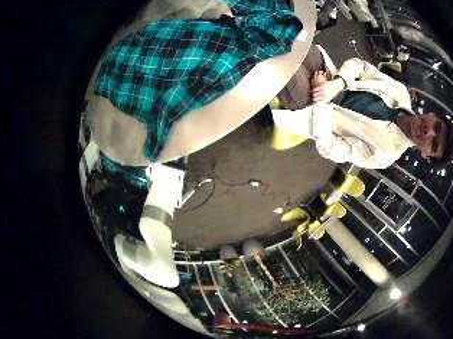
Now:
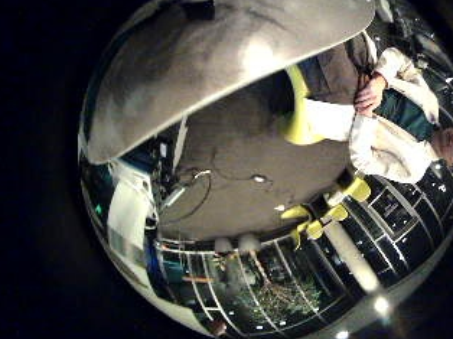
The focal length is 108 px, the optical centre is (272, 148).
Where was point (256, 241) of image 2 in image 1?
[260, 246]
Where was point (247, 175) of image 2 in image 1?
[244, 180]
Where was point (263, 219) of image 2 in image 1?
[264, 224]
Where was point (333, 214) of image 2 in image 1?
[332, 212]
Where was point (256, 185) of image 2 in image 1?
[253, 189]
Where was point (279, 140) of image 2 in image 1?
[269, 147]
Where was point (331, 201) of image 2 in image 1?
[328, 200]
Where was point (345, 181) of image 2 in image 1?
[338, 179]
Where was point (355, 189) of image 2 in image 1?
[349, 186]
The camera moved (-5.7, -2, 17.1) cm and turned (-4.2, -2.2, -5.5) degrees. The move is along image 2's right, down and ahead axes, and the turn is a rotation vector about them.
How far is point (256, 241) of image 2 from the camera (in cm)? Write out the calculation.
In image 1: (260, 246)
Lens distortion: too large to triangulate
Depth ≈ 220.1 cm
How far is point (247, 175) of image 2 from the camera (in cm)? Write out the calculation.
In image 1: (244, 180)
Lens distortion: small
Without the rotation = (244, 180) rotated by (4.2, 2.2, 5.5) degrees = (246, 169)
Shift in y = 169 − 175 = -6 px, too small to triangulate
Depth ≈ 115.9 cm
